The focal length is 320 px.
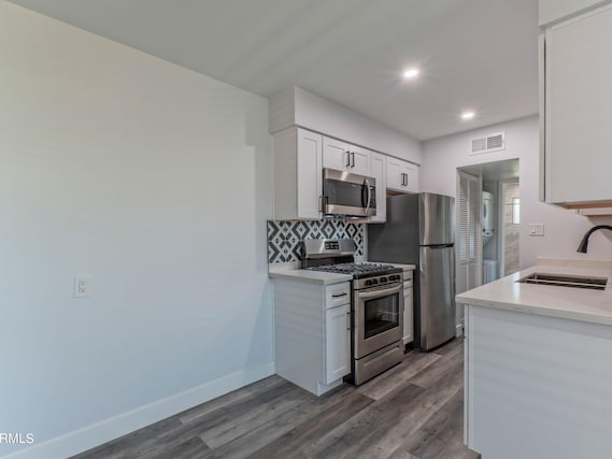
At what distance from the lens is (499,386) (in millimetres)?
1543

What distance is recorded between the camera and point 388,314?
3120 millimetres

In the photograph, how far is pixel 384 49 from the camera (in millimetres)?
2151

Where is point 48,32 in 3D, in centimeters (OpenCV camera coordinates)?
(-148, -114, 183)

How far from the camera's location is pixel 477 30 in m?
1.96

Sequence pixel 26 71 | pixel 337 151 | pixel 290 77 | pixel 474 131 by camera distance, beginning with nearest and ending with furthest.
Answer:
1. pixel 26 71
2. pixel 290 77
3. pixel 337 151
4. pixel 474 131

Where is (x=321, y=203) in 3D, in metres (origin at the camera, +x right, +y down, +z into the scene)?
(0.14, -0.24, 2.93)

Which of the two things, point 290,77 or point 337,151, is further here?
point 337,151

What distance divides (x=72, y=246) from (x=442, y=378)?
300 cm

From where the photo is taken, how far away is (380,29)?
194 cm

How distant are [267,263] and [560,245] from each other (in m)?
2.95

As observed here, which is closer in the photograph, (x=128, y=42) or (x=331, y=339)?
(x=128, y=42)

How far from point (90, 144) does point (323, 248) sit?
2.20m

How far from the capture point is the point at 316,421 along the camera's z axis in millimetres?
2197

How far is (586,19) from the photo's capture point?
4.91 feet

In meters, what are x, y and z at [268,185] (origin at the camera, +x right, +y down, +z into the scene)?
(-0.35, -0.41, 2.94)

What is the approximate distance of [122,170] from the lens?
2.10m

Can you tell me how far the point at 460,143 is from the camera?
396 cm

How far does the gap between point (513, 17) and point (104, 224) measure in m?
2.73

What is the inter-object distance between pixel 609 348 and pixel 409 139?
3.26m

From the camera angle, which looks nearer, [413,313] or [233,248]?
[233,248]

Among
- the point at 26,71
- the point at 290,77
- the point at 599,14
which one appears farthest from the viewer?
the point at 290,77

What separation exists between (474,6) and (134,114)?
7.10ft
